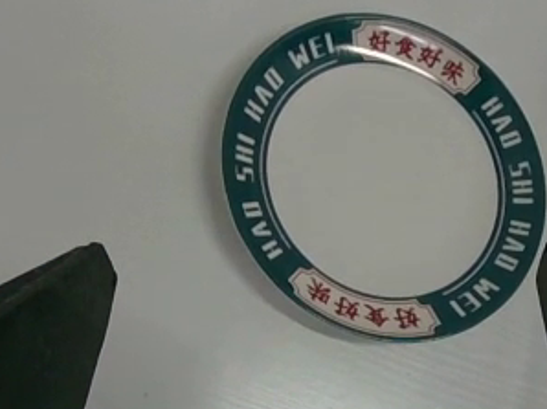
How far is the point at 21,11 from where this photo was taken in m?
0.36

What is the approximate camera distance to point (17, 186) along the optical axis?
34.1 cm

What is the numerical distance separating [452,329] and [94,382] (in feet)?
0.55

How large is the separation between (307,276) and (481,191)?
0.375ft

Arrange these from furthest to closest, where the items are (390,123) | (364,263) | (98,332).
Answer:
1. (390,123)
2. (364,263)
3. (98,332)

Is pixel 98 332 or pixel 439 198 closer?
pixel 98 332

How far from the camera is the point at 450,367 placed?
1.184 ft

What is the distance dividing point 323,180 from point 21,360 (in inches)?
10.52

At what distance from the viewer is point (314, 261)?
1.172ft

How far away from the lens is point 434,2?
1.397 ft

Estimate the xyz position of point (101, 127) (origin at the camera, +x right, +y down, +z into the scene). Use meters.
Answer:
(-0.082, -0.038, 0.358)

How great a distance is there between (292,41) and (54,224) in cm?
15.1

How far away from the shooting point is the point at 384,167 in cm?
38.2

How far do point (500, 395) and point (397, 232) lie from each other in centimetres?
9.9

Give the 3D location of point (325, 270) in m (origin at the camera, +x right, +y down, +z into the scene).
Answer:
(0.026, 0.032, 0.357)

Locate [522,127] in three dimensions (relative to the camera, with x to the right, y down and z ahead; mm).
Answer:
(142, -44, 397)

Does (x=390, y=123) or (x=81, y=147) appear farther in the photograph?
(x=390, y=123)

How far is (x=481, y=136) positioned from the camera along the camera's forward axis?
0.40 m

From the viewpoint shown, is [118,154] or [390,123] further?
[390,123]

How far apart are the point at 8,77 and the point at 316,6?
167 mm

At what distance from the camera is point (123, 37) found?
0.37 metres

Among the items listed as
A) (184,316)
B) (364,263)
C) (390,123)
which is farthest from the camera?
(390,123)

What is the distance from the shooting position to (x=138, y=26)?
1.238 feet
